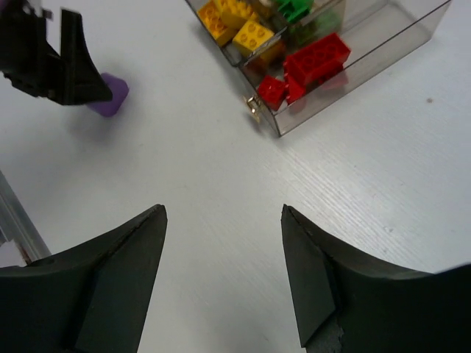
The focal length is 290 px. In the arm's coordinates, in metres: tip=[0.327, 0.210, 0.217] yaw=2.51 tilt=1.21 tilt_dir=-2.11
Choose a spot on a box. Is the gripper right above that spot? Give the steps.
Box: pixel (380, 31)
Spot straight below the gripper: (274, 246)
Error right in the picture ≈ 0.149 m
Error up in the picture ≈ 0.267 m
Picture right, in the arm's axes = (cos(yaw), sin(yaw)) = (cos(2.51), sin(2.51)) = (-0.807, 0.590)
Picture up, in the arm's axes = (-sin(yaw), cos(yaw)) = (-0.590, -0.807)
Move = error right × picture right + error up × picture up = 0.149 × (-0.807, 0.590) + 0.267 × (-0.590, -0.807) = (-0.278, -0.128) m
New position = tip + move = (0.327, 0.210) + (-0.278, -0.128) = (0.049, 0.082) m
Distance to move = √((-0.278)² + (-0.128)²) = 0.306 m
Lined up (within 0.02 m)? 0.306 ≥ 0.02, so no
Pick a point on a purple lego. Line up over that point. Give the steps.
Purple lego: pixel (107, 109)
Spot straight below the gripper: (274, 246)
Error right in the picture ≈ -0.241 m
Error up in the picture ≈ 0.204 m
Picture right, in the arm's axes = (cos(yaw), sin(yaw)) = (cos(2.51), sin(2.51)) = (-0.807, 0.590)
Picture up, in the arm's axes = (-sin(yaw), cos(yaw)) = (-0.590, -0.807)
Move = error right × picture right + error up × picture up = -0.241 × (-0.807, 0.590) + 0.204 × (-0.590, -0.807) = (0.074, -0.307) m
New position = tip + move = (0.327, 0.210) + (0.074, -0.307) = (0.401, -0.097) m
Distance to move = √(0.074² + (-0.307)²) = 0.316 m
Lined up to begin with (within 0.02 m)? 0.316 ≥ 0.02, so no
